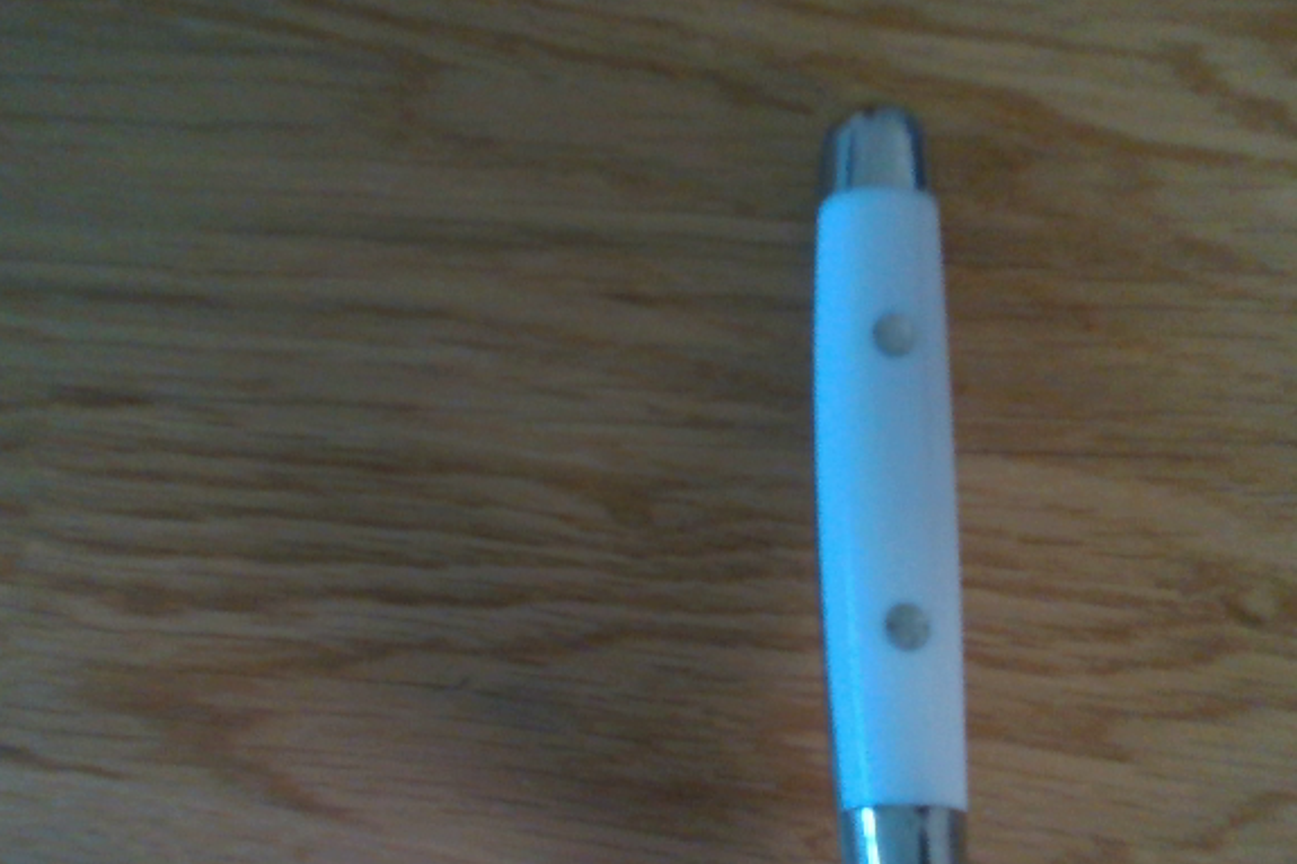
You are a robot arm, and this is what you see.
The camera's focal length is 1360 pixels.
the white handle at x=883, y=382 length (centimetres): 7.1
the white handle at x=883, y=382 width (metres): 0.015
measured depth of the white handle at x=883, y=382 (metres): 0.154
